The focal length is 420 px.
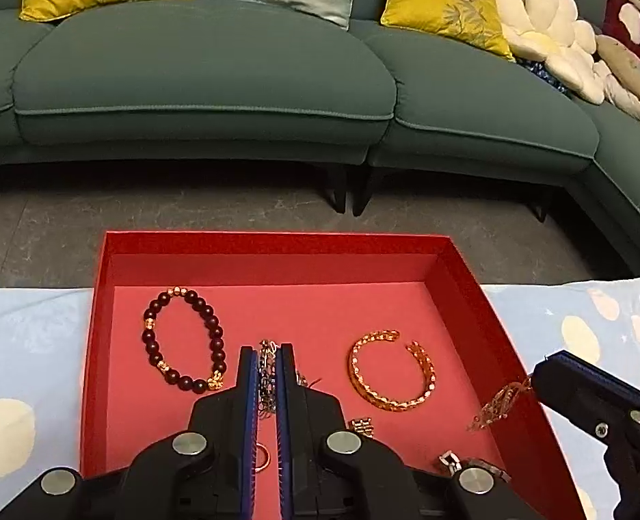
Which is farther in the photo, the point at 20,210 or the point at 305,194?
the point at 305,194

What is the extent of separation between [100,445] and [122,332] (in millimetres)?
80

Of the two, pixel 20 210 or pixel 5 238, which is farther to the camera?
pixel 20 210

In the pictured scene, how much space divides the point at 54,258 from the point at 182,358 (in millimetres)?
655

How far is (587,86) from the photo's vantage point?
3.580 feet

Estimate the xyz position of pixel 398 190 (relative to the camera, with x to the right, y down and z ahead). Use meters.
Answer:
(0.223, -0.192, 1.163)

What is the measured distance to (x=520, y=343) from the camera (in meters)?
0.311

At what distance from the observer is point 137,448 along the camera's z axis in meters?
0.189

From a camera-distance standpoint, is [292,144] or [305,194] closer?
[292,144]

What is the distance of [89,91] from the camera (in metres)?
0.576

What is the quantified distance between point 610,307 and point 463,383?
0.792 ft

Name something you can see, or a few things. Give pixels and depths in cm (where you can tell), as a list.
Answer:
- red tray (498, 344): 25.2 cm
- dangling silver earring (265, 378)

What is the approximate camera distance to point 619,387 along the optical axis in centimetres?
11.8

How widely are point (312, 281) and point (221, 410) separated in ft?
0.680

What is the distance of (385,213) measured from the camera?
1073mm

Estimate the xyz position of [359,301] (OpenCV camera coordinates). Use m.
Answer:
(0.028, 0.029, 0.303)

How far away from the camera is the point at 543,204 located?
1261 millimetres

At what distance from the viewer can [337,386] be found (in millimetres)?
250
